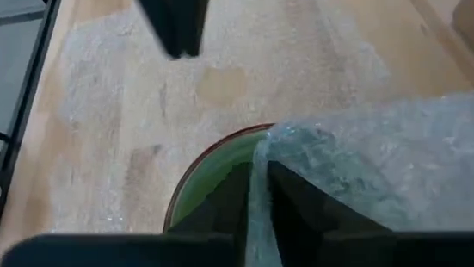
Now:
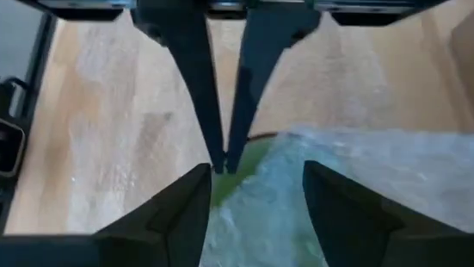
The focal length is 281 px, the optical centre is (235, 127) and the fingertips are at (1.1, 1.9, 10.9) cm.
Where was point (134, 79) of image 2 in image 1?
[119, 117]
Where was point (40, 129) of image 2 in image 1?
[20, 182]
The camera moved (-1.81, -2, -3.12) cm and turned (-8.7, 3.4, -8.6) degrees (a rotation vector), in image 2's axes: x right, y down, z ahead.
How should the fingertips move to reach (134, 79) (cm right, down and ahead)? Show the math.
In image 1: (119, 117)
Lens distortion: small
Without the rotation = (119, 117) rotated by (8.7, -3.4, 8.6) degrees = (102, 53)
Disparity in x = 102 - 134 = -32 px
Pixels from centre = 102 - 235 = -133 px
Depth = (focal length * move right - pixels from centre * move ahead) / disparity = (281 * (-1.81) - (-133) * (-3.12)) / (-32) = (-508.61 - 414.96) / (-32) = -923.57 / (-32) = 28.9 cm
Right of the camera = (x - centre x) * depth / focal length = (134 - 235) * 28.9 / 281 = -10.4 cm
Down from the camera = (y - centre y) * depth / focal length = (79 - 127) * 28.9 / 281 = -4.9 cm
From the fingertips = (right, down, depth) - fingertips = (-10.4, -4.9, 28.9) - (1.1, 1.9, 10.9) = (-11.5, -6.8, 18.0) cm
Between the fingers? no
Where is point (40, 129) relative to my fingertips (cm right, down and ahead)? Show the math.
In image 1: (20, 182)
Lens distortion: small
Without the rotation = (20, 182) rotated by (8.7, -3.4, 8.6) degrees = (-8, 105)
Disparity in x = -8 - 40 = -48 px
Pixels from centre = -8 - 235 = -243 px
Depth = (focal length * move right - pixels from centre * move ahead) / disparity = (281 * (-1.81) - (-243) * (-3.12)) / (-48) = (-508.61 - 758.16) / (-48) = -1266.77 / (-48) = 26.4 cm
Right of the camera: about -18.6 cm
Down from the camera: about 0.2 cm
From the fingertips = (right, down, depth) - fingertips = (-18.6, 0.2, 26.4) - (1.1, 1.9, 10.9) = (-19.7, -1.7, 15.5) cm
Between the fingers? no
